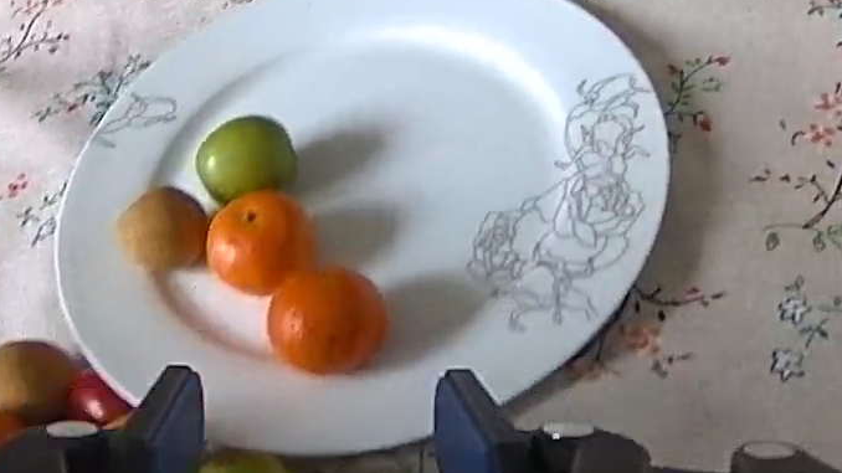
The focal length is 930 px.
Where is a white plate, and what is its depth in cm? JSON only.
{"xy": [481, 135], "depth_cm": 30.7}
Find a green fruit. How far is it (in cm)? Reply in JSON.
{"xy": [246, 158], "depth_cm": 29.4}
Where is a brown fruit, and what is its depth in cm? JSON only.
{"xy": [25, 376], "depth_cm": 26.8}
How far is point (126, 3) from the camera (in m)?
0.413
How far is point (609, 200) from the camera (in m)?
0.264
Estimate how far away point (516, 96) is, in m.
0.313
